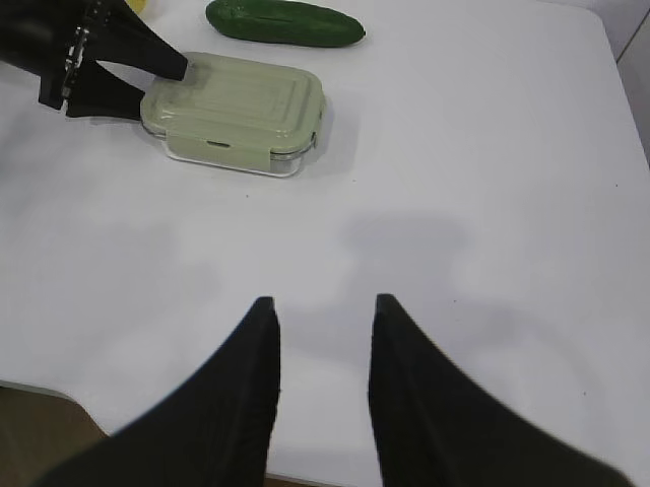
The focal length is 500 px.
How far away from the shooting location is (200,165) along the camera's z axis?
0.45 metres

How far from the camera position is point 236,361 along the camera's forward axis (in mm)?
88

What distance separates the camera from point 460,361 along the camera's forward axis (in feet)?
1.18

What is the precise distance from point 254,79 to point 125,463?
16.44 inches

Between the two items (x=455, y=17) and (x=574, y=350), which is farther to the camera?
(x=455, y=17)

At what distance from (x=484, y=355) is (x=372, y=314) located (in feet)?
0.28

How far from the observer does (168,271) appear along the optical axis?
15.19 inches

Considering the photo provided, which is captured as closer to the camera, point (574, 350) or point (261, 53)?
point (574, 350)

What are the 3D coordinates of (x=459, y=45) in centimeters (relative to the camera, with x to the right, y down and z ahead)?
(15.4, -21.0, 58.4)

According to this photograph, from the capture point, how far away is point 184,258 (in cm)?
39.4

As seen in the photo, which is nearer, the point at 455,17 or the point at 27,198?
the point at 27,198

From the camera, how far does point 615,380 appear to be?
35.7 centimetres

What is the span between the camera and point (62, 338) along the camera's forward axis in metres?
0.35

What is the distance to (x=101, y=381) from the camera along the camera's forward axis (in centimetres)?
33.4

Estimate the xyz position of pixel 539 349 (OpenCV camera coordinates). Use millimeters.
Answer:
(156, 91, 368)

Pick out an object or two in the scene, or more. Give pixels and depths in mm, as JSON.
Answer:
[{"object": "cucumber", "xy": [285, 22], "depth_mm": 538}, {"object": "lunch box", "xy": [239, 113], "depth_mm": 417}, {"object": "white table", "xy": [477, 183], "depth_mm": 460}]

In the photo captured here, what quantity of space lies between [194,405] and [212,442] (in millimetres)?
11

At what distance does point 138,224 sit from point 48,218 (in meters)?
0.07
